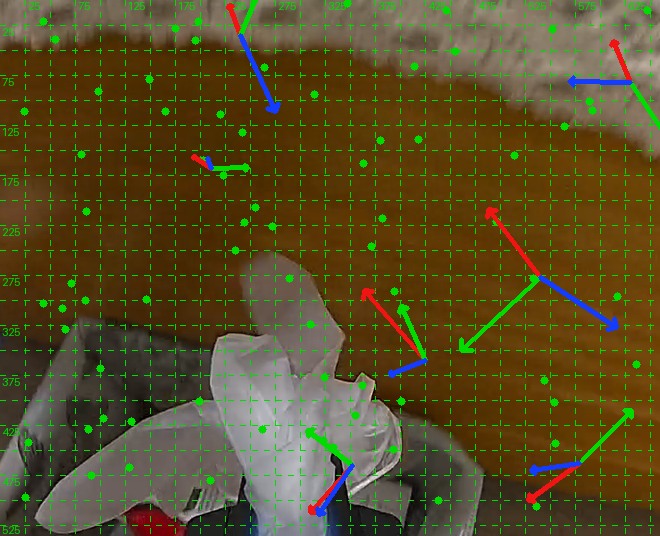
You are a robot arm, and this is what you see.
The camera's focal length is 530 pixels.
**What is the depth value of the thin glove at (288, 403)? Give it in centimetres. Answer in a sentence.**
The thin glove at (288, 403) appears at a camera distance of 11.6 centimeters.

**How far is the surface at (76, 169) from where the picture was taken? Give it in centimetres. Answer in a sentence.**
The camera's distance to the surface at (76, 169) comes out to 17.8 centimeters.

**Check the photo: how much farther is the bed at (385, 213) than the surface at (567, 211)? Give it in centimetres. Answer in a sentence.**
The depth offset of the bed at (385, 213) relative to the surface at (567, 211) is 2.4 centimeters.

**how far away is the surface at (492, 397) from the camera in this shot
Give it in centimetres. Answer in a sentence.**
Relative to the camera, the surface at (492, 397) sits at a depth of 24.2 centimeters.

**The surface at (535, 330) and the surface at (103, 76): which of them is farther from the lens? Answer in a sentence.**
Comparing how far the surface at (535, 330) and the surface at (103, 76) are from the camera, the farther is the surface at (535, 330).

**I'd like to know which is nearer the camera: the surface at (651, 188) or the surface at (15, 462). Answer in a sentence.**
Looking at the surface at (651, 188) and the surface at (15, 462), the camera sits closer to the surface at (651, 188).

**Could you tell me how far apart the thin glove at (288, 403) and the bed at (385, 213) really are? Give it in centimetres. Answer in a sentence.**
Taking depth into account, the thin glove at (288, 403) and the bed at (385, 213) are 6.6 centimeters apart.

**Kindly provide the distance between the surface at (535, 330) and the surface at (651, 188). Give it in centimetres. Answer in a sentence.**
The distance from the surface at (535, 330) to the surface at (651, 188) is 8.2 centimeters.

